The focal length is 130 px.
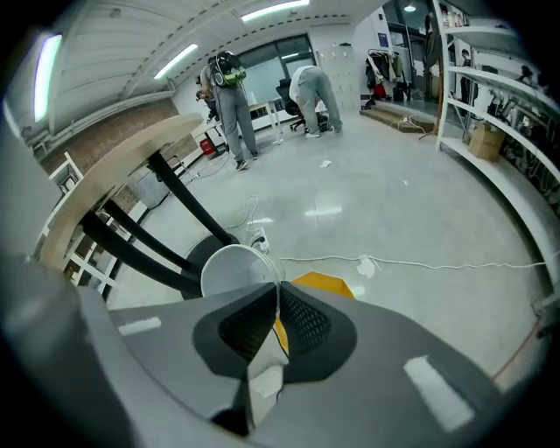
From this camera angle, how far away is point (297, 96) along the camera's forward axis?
5.033 ft

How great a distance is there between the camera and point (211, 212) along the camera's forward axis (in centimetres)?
129.7

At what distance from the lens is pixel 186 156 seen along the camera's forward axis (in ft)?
11.898

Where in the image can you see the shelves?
(499, 179)

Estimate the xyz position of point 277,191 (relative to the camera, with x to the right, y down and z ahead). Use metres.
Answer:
(-0.029, -0.243, 1.181)

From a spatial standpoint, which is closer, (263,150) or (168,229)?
(168,229)

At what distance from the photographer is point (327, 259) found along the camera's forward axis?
64.8cm

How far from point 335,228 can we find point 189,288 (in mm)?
863

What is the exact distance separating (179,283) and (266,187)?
3.427 ft

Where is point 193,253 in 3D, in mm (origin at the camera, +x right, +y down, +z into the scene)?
(-720, 293, 954)

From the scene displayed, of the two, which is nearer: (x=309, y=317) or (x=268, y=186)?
(x=309, y=317)

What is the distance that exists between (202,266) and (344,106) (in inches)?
176.84

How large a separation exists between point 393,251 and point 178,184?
1.159 m

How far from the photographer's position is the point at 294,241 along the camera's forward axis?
781 millimetres

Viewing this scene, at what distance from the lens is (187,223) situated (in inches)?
51.93

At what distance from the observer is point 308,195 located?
1.020 meters

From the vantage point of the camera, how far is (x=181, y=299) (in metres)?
0.694
